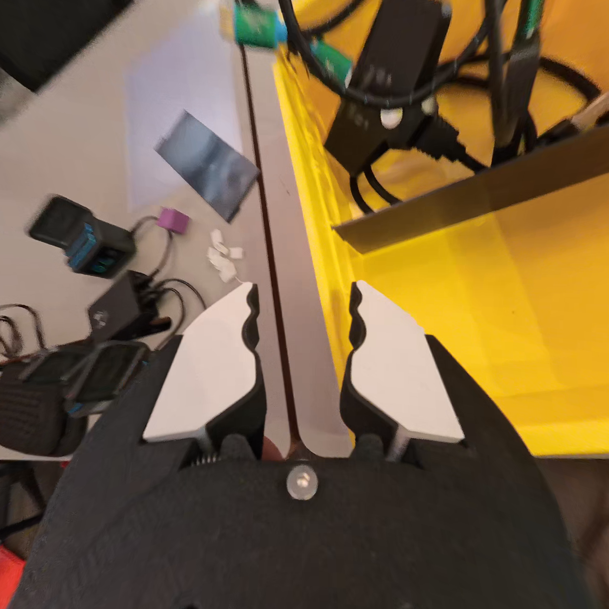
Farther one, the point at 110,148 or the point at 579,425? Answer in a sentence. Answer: Of the two, the point at 110,148 and the point at 579,425, the farther is the point at 110,148.
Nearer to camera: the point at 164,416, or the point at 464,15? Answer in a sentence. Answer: Measured from the camera, the closer of the point at 164,416 and the point at 464,15 is the point at 164,416.
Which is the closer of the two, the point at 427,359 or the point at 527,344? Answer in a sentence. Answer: Between the point at 427,359 and the point at 527,344, the one closer to the camera is the point at 427,359.
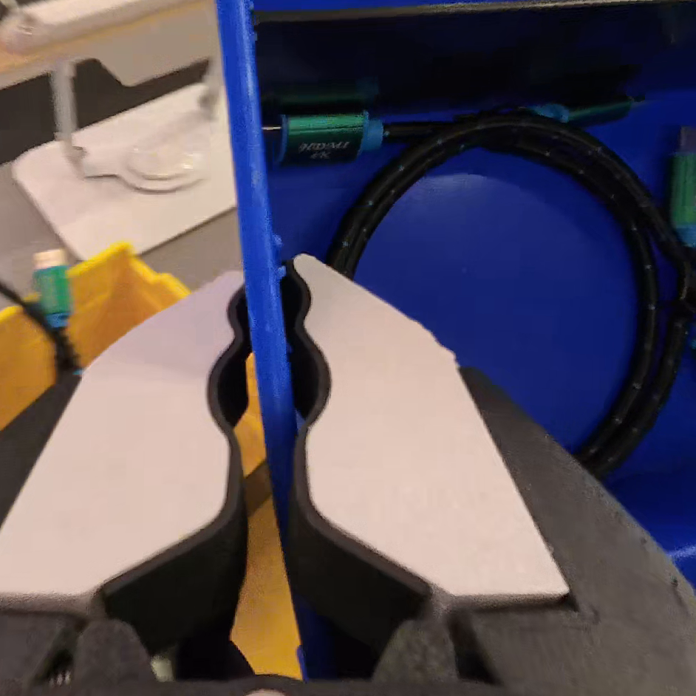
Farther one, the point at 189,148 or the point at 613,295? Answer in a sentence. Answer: Of the two, the point at 189,148 and the point at 613,295, the farther is the point at 189,148.
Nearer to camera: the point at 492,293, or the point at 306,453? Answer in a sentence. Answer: Measured from the camera, the closer of the point at 492,293 and the point at 306,453 is the point at 306,453.
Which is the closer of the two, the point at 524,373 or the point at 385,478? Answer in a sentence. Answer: Between the point at 524,373 and the point at 385,478, the one closer to the camera is the point at 385,478.
